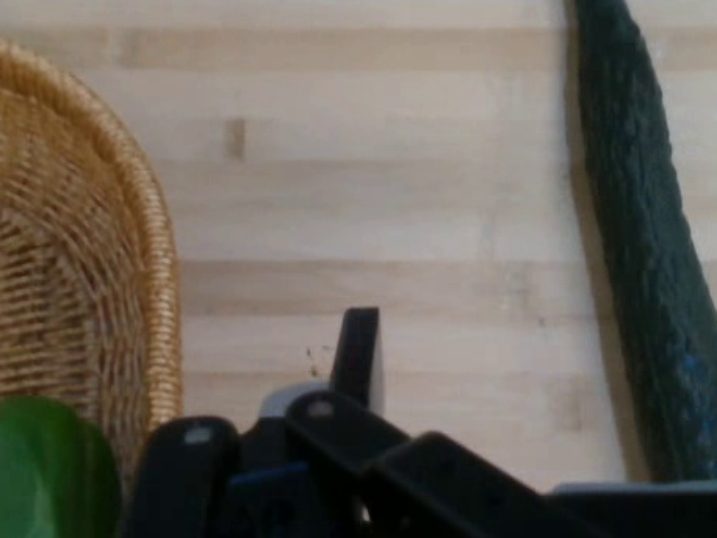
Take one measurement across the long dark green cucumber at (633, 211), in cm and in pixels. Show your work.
Real size ≈ 3.6 cm
Opposite edges: (596, 221), (681, 199)
Size in the image = √((681 − 596)² + (221 − 199)²) = 88 px
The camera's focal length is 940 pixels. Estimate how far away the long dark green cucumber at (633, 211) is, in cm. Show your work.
Distance from the camera = focal length × real size / size in the image = 940 × 3.6 / 88 = 38.5 cm
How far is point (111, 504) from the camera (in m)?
0.326
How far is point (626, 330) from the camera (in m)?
0.378
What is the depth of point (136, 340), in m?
0.372
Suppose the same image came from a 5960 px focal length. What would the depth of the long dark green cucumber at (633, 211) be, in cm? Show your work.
Distance from the camera = focal length × real size / size in the image = 5960 × 3.6 / 88 = 243.8 cm
